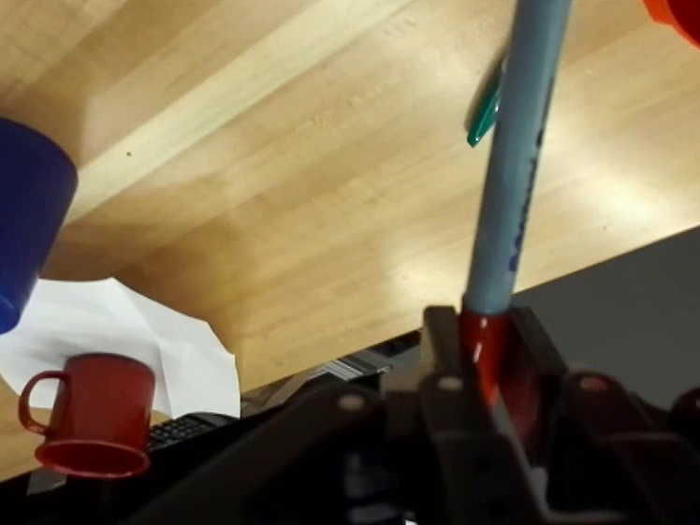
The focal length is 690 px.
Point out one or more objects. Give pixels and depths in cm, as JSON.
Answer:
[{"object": "marker", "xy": [520, 137], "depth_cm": 13.2}]

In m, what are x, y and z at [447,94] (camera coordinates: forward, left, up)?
(0.354, -0.050, 0.087)

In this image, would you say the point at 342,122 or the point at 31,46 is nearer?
the point at 31,46

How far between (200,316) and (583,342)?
1.566 m

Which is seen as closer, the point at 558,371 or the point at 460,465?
the point at 460,465

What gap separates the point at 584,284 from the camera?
6.424ft

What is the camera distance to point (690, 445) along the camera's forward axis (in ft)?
0.337

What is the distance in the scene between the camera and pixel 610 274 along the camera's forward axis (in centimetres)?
193.1

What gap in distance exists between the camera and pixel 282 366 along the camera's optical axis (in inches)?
23.73

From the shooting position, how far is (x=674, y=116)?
14.51 inches

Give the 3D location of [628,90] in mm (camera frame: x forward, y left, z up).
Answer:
(354, -144, 89)

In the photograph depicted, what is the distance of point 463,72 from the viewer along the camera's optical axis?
1.125ft

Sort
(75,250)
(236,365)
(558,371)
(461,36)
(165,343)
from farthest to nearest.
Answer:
1. (236,365)
2. (165,343)
3. (75,250)
4. (461,36)
5. (558,371)

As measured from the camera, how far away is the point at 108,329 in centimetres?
54.3

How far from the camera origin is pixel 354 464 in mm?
112

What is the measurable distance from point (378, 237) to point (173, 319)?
151 millimetres

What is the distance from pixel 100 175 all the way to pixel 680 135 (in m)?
0.329

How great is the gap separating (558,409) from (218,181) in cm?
31.5
